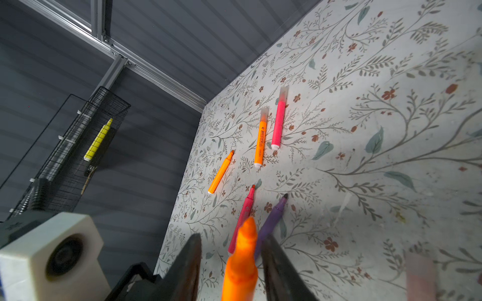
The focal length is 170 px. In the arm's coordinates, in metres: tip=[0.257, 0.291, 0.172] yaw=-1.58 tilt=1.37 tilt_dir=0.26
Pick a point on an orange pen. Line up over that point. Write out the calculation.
Orange pen: at (226, 162)
Where the gripper would land: (355, 275)
Offset right in the picture ≈ -0.186 m
Offset up in the picture ≈ 0.242 m
Picture right, in the arm's axes = (cos(yaw), sin(yaw)) = (cos(-1.58), sin(-1.58)) = (-0.009, -1.000)
Picture up, in the arm's axes = (-sin(yaw), cos(yaw)) = (1.000, -0.009)
Move = offset right × picture right + offset up × picture up = -0.186 × (-0.009, -1.000) + 0.242 × (1.000, -0.009) = (0.244, 0.184) m
Goal = tip + move = (0.257, 0.291) + (0.244, 0.184) = (0.501, 0.475) m
Distance to move = √(0.244² + 0.184²) = 0.306 m
Lined up before moving (within 0.02 m)? 0.306 ≥ 0.02, so no
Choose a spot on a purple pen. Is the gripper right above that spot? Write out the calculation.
Purple pen: at (275, 215)
Where the gripper would land: (355, 275)
Offset right in the picture ≈ -0.072 m
Offset up in the picture ≈ 0.076 m
Picture right, in the arm's axes = (cos(yaw), sin(yaw)) = (cos(-1.58), sin(-1.58)) = (-0.009, -1.000)
Picture up, in the arm's axes = (-sin(yaw), cos(yaw)) = (1.000, -0.009)
Move = offset right × picture right + offset up × picture up = -0.072 × (-0.009, -1.000) + 0.076 × (1.000, -0.009) = (0.077, 0.071) m
Goal = tip + move = (0.257, 0.291) + (0.077, 0.071) = (0.334, 0.362) m
Distance to move = √(0.077² + 0.071²) = 0.105 m
Lined up (within 0.02 m)? 0.105 ≥ 0.02, so no
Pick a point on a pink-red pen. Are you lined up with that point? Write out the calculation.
Pink-red pen: at (283, 92)
Where the gripper would land: (355, 275)
Offset right in the picture ≈ 0.010 m (measured in the arm's xy plane; from this camera angle, the point appears left of the landing spot)
Offset up in the picture ≈ 0.292 m
Picture right, in the arm's axes = (cos(yaw), sin(yaw)) = (cos(-1.58), sin(-1.58)) = (-0.009, -1.000)
Picture up, in the arm's axes = (-sin(yaw), cos(yaw)) = (1.000, -0.009)
Move = offset right × picture right + offset up × picture up = 0.010 × (-0.009, -1.000) + 0.292 × (1.000, -0.009) = (0.292, -0.013) m
Goal = tip + move = (0.257, 0.291) + (0.292, -0.013) = (0.549, 0.278) m
Distance to move = √(0.292² + (-0.013)²) = 0.292 m
Lined up (within 0.02 m)? 0.292 ≥ 0.02, so no
